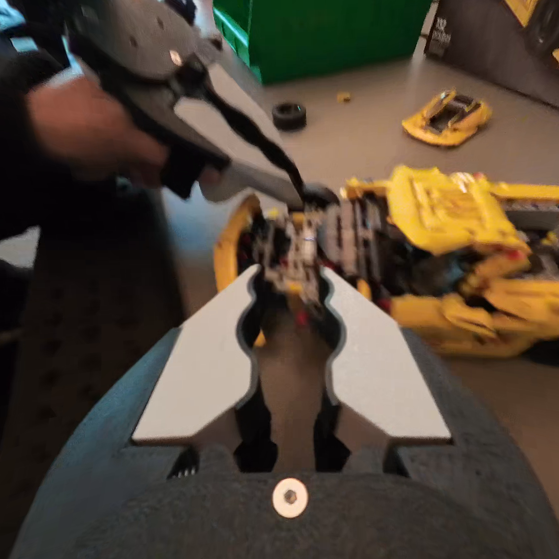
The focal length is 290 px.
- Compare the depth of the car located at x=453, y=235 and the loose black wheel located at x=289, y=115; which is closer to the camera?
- the car
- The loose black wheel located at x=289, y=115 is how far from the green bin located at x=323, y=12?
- 167 mm
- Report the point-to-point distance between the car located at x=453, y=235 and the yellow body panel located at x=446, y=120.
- 302 mm
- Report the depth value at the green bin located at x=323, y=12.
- 404 mm
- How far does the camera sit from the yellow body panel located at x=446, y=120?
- 357 mm
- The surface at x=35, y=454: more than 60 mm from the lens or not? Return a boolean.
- true
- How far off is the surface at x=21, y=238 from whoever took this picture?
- 288 mm
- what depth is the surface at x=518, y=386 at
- 165 mm
